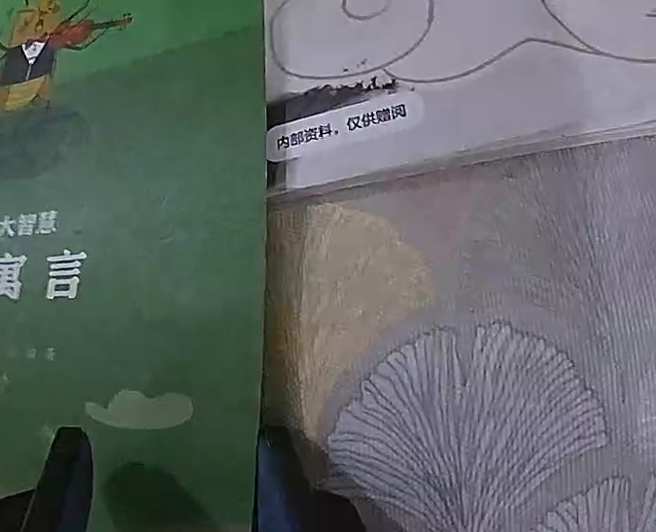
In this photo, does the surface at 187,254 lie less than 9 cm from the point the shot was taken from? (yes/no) No
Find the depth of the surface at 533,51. 12.0 cm
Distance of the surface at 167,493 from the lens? 11.1 cm
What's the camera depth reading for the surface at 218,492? 11.0 cm
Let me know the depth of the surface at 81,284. 13.1 cm
